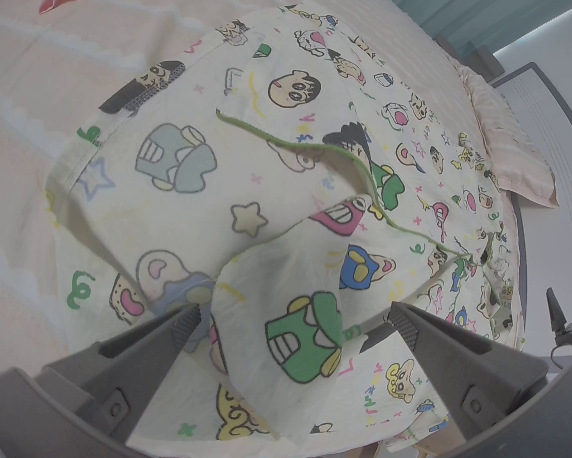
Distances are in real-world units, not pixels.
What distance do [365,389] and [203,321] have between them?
0.131 m

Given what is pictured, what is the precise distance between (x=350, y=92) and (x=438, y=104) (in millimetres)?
296

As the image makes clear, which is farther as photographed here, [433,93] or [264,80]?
[433,93]

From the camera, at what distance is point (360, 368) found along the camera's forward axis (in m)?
0.127

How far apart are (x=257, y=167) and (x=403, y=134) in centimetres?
18.8

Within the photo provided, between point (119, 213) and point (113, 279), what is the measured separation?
0.111 ft

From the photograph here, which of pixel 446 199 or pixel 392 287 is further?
pixel 446 199

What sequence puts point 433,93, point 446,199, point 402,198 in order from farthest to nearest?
point 433,93 > point 446,199 > point 402,198

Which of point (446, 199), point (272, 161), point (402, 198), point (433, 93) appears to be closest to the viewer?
point (272, 161)

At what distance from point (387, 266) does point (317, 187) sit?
0.084 meters

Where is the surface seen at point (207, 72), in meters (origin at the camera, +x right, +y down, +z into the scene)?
(-0.059, -0.114, 0.117)

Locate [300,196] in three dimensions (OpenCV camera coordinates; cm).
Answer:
(0.9, -2.1, 13.1)

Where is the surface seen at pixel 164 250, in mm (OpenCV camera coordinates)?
(-61, 12, 93)

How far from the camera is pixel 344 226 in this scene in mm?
122

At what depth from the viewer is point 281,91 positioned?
0.137 metres

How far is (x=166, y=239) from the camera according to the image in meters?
0.095

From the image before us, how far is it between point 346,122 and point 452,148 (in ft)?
0.879

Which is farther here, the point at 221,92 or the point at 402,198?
the point at 402,198

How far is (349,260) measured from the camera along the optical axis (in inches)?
5.37

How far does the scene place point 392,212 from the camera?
0.528 feet

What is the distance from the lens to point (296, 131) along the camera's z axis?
0.435 ft

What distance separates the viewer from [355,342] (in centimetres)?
12.0

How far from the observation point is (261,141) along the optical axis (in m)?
0.127
